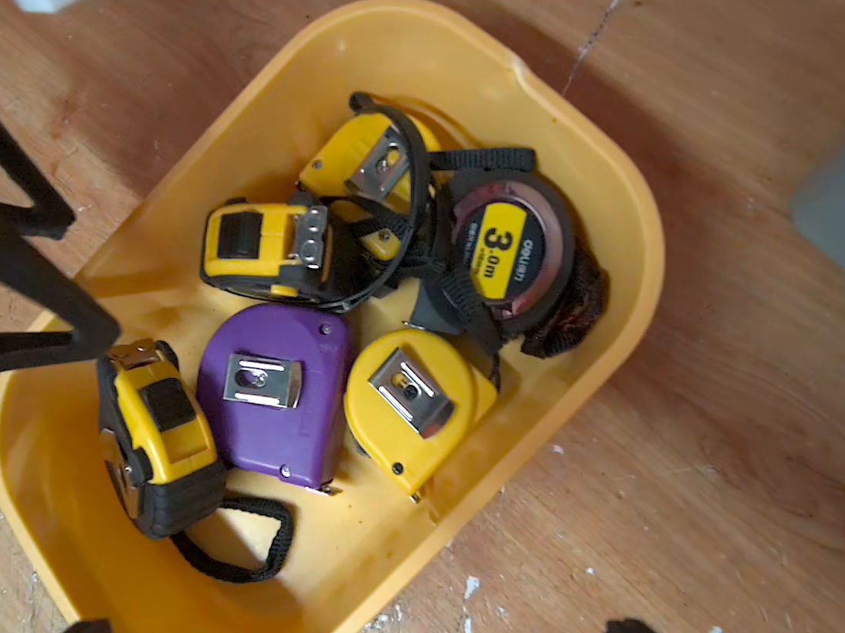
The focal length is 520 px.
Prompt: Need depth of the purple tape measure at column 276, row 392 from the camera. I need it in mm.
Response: 219 millimeters

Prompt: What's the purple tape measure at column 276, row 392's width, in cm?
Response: 7 centimeters

